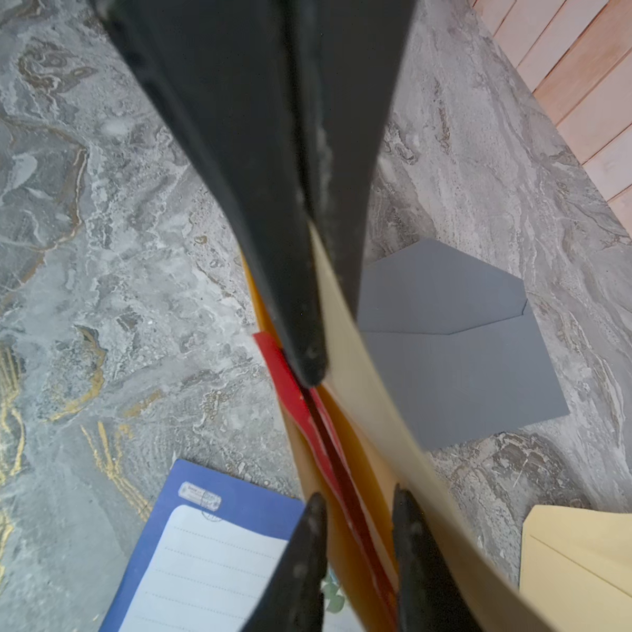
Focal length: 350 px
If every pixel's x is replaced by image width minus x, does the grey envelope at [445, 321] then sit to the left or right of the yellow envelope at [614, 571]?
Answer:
Right.
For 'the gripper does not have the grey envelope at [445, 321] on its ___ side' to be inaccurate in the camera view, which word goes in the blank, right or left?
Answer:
Right.
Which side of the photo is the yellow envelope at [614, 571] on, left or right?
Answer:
Right.
